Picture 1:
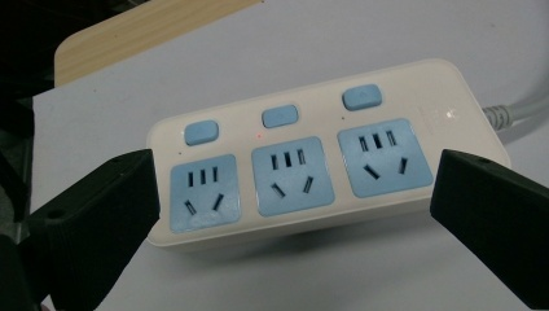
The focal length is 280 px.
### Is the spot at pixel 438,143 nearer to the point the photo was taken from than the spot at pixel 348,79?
Yes.

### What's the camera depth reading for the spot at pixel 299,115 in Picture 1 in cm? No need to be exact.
~14 cm.

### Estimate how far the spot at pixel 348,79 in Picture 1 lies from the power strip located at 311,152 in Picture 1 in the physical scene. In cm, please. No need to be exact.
~5 cm.

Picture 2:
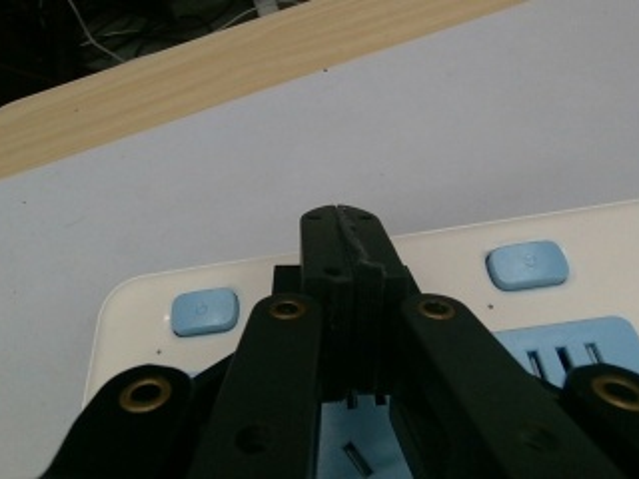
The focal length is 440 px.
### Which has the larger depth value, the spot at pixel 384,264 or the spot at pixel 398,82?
The spot at pixel 398,82.

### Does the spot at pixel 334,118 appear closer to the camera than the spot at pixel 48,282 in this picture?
No.

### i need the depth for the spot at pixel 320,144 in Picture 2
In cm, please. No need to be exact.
~18 cm.

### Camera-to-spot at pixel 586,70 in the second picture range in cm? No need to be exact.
~18 cm.

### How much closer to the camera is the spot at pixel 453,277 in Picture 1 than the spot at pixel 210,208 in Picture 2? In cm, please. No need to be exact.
5 cm.

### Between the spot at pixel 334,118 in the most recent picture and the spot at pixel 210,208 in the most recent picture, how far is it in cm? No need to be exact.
~7 cm.

